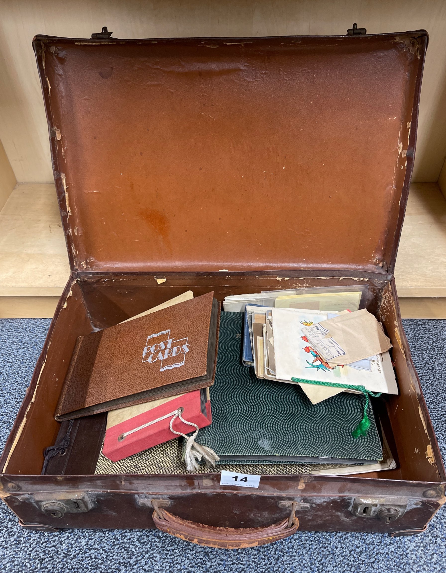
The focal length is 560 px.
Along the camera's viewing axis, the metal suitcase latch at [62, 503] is 63.2cm out.
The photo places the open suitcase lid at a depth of 75.4cm.
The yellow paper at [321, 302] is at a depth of 82.6cm.
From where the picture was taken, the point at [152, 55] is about 69.9cm away.
